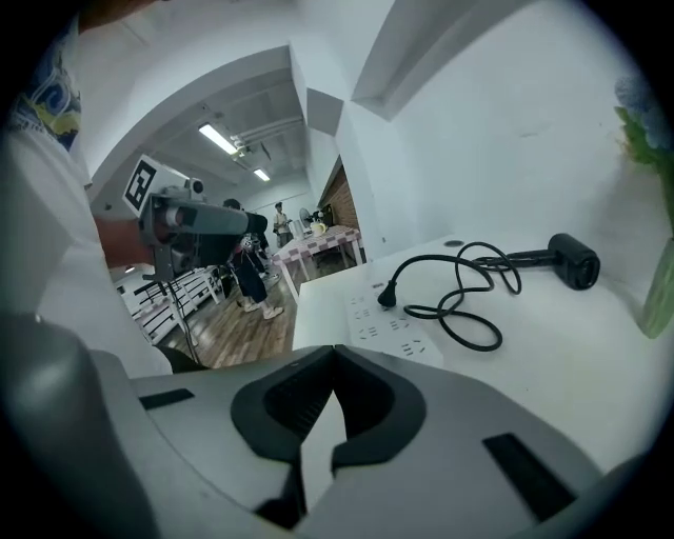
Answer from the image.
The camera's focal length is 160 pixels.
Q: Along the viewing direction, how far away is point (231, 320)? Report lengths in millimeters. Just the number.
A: 2098
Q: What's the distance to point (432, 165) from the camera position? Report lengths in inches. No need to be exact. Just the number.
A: 20
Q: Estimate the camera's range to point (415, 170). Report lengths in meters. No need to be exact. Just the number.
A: 0.63
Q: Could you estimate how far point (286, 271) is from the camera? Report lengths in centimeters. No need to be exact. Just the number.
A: 150
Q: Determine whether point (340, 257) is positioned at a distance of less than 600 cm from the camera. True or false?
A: True.
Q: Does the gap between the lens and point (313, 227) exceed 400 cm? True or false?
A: False.
